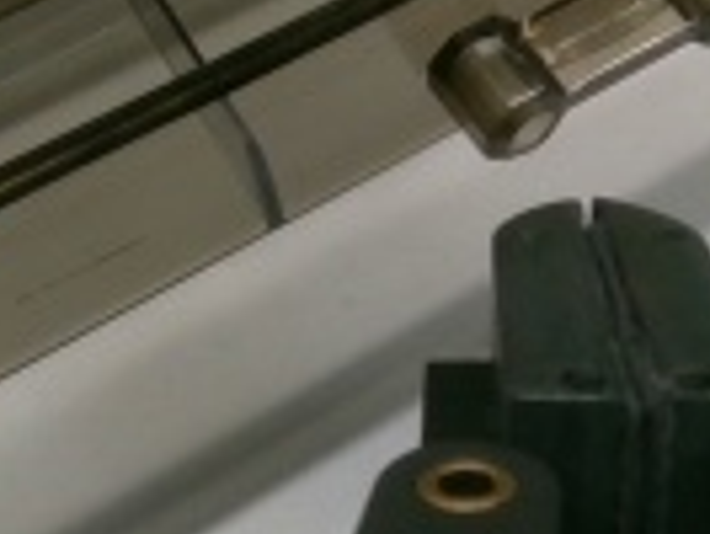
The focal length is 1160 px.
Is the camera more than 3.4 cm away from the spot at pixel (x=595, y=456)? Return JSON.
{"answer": true}

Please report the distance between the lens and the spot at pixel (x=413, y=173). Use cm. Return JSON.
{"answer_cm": 16.6}

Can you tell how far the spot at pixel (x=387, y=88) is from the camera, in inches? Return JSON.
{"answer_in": 4.5}

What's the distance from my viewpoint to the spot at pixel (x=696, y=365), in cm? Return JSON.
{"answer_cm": 8.0}

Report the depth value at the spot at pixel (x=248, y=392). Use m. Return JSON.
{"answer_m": 0.152}

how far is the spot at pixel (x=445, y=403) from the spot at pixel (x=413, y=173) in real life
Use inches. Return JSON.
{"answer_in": 3.2}

